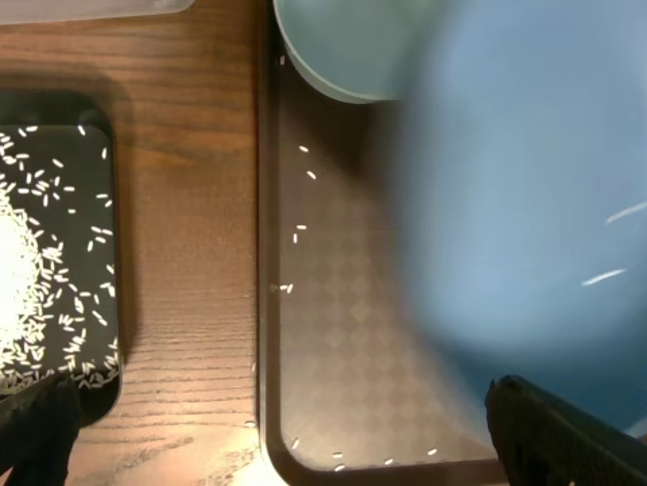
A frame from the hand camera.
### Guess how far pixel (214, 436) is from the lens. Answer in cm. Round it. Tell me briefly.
Approximately 28 centimeters.

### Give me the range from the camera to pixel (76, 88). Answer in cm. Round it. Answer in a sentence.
It's about 26 centimeters away.

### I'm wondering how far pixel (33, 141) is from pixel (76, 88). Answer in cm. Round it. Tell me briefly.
About 4 centimeters.

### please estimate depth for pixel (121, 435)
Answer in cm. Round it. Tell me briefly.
Close to 27 centimeters.

